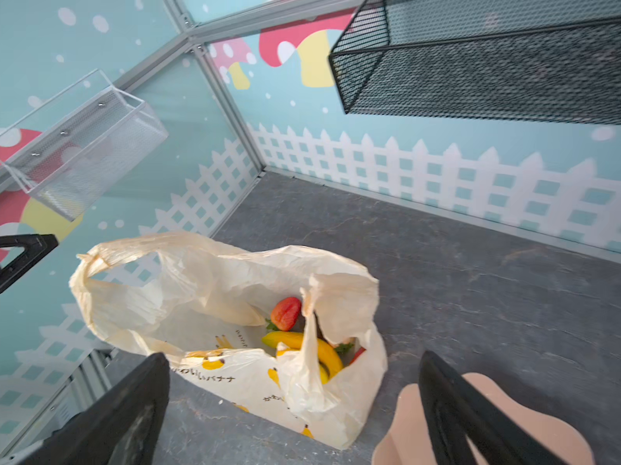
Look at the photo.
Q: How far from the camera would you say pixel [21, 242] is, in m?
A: about 0.233 m
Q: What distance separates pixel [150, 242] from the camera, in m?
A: about 0.285 m
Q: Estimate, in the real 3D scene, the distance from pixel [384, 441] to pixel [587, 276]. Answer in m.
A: about 0.430 m
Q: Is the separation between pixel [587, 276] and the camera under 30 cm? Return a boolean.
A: false
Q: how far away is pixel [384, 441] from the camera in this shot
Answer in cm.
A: about 37.2 cm
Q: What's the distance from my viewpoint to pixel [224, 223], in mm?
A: about 922 mm
